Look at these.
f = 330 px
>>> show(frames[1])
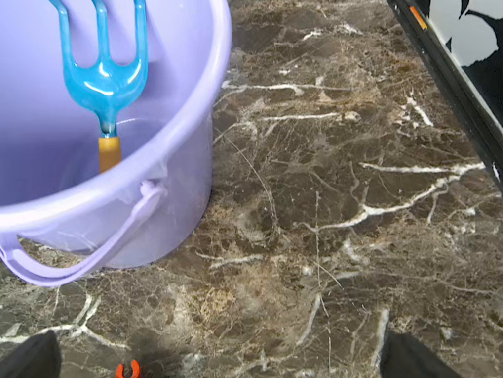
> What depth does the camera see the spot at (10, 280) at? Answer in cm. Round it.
29 cm.
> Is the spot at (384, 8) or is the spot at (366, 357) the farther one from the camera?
The spot at (384, 8).
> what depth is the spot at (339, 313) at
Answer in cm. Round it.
29 cm.
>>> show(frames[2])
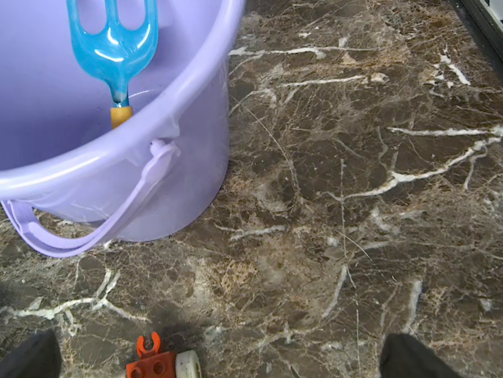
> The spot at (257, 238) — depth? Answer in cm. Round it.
29 cm.
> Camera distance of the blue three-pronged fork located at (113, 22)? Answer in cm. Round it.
23 cm.
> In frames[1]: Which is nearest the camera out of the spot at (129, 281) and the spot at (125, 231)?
The spot at (125, 231).
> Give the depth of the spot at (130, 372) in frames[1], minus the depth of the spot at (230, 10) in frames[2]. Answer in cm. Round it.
12 cm.
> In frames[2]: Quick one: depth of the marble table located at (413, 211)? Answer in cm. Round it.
30 cm.
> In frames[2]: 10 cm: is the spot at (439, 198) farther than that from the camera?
Yes.
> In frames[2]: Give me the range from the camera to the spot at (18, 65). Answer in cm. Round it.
24 cm.
